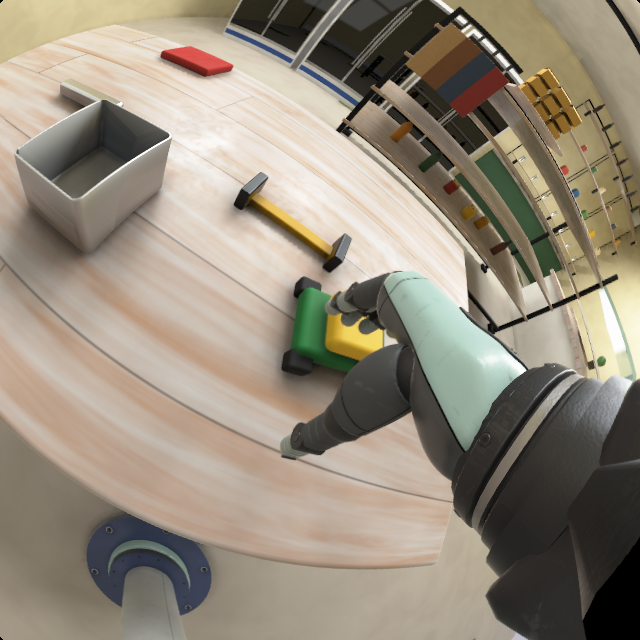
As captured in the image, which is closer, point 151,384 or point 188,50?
point 151,384

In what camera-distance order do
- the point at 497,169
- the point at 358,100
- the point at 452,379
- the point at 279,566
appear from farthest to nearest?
1. the point at 497,169
2. the point at 358,100
3. the point at 279,566
4. the point at 452,379

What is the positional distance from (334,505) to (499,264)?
8.999 feet

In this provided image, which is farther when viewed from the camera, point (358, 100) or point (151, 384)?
point (358, 100)

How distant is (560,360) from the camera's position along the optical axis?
2368 mm

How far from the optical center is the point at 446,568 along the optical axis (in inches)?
48.59

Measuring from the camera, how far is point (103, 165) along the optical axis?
0.728ft

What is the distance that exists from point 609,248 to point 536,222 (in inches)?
92.98

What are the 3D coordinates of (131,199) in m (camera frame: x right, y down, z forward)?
(-0.196, -0.125, 0.215)

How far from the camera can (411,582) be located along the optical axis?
1065 mm

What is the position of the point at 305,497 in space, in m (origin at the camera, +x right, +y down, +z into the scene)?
(-0.015, 0.183, 0.239)

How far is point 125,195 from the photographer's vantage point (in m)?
0.20

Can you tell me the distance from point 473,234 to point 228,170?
2.28 metres

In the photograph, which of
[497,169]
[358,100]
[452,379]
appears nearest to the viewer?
[452,379]

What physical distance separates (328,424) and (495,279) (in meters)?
4.36

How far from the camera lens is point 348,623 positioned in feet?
2.57

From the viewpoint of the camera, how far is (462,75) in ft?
3.18

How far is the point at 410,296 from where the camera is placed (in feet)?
0.36

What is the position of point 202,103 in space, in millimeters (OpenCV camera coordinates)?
(-216, -398, 354)

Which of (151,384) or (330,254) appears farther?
(330,254)

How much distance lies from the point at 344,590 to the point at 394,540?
1.23 metres

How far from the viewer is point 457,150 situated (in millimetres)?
1819

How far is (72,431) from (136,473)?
2.63 inches
